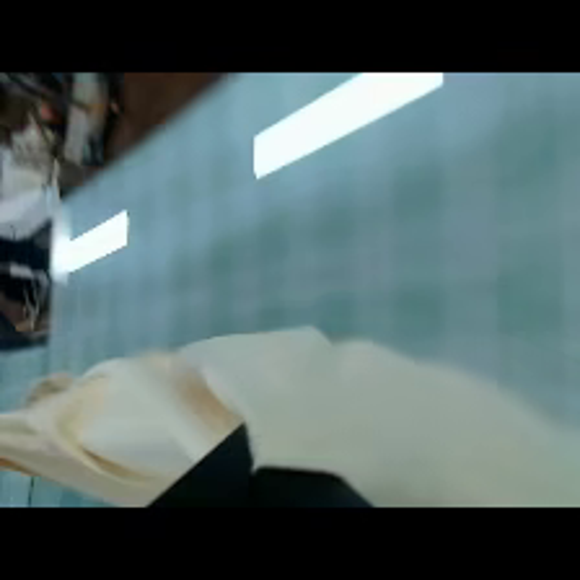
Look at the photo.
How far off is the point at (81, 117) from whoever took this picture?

94.1 inches, roughly.

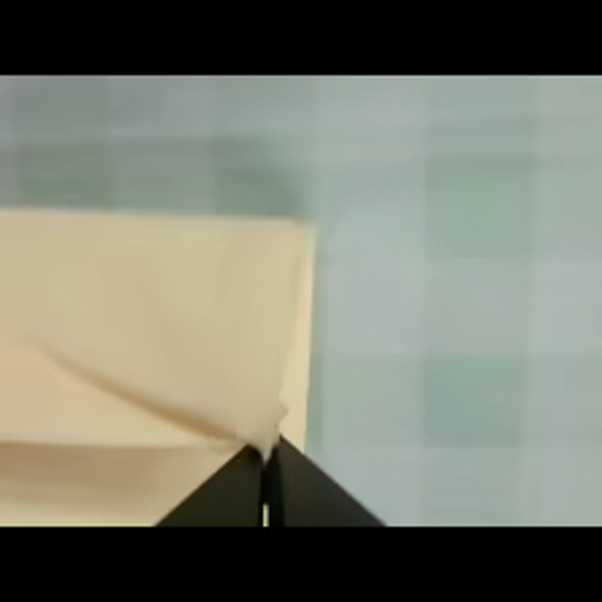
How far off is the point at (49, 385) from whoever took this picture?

10.2 inches, roughly.

